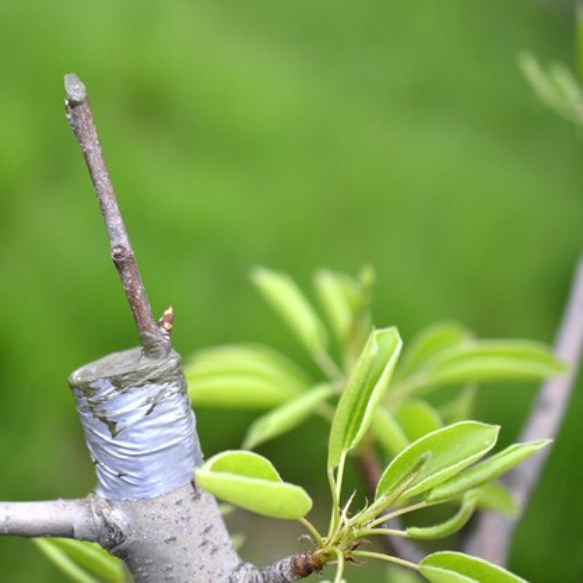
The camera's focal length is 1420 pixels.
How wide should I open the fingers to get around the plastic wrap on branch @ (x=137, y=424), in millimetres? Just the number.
31

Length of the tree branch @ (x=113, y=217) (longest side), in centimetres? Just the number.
8.1

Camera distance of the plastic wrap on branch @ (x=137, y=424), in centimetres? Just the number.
40.4

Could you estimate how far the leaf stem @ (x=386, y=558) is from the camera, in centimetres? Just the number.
41.2

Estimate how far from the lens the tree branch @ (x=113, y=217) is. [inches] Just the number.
15.3

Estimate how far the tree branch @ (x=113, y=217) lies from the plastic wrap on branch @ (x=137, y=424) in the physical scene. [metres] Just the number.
0.060

